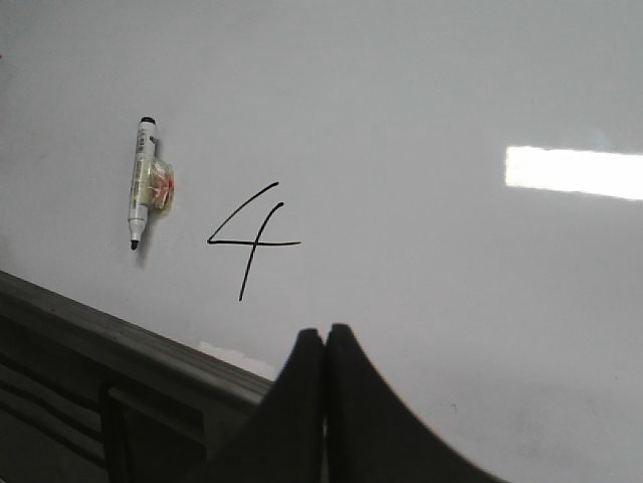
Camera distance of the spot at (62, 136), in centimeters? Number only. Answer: 55.4
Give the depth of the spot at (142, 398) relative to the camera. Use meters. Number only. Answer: 0.479
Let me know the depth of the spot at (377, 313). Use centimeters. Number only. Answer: 32.5
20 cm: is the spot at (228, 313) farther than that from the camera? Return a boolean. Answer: True
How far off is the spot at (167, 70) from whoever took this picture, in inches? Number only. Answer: 20.5
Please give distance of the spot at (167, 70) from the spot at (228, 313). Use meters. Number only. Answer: 0.290
